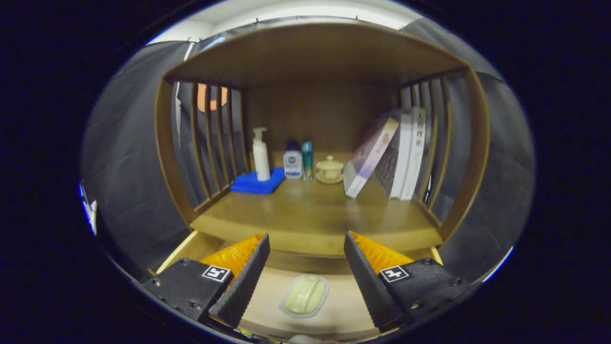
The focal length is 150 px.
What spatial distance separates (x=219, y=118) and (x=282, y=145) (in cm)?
23.5

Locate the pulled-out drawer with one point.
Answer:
(343, 306)

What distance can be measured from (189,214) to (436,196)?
0.547 m

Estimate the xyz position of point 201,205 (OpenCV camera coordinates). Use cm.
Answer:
(-27.0, 9.1, 30.4)

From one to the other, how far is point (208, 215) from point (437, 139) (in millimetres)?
558

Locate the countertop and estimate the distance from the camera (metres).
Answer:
(310, 215), 0.316 metres

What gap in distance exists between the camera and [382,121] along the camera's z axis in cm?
32.6

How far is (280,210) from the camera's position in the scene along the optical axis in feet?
1.091

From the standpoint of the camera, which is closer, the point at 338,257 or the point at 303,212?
the point at 338,257

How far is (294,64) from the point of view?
10.50 inches

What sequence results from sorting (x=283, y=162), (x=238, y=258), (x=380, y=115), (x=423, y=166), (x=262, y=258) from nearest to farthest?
(x=238, y=258)
(x=262, y=258)
(x=423, y=166)
(x=380, y=115)
(x=283, y=162)

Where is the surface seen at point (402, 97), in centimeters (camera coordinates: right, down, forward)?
(29.0, -27.3, 35.5)

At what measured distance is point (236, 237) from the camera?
24.2 cm

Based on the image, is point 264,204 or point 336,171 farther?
point 336,171

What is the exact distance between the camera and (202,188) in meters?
0.956

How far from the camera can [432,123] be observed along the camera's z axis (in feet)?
0.773

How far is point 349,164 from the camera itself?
47.2 cm

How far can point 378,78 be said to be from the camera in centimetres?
32.5

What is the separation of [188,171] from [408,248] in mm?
1293
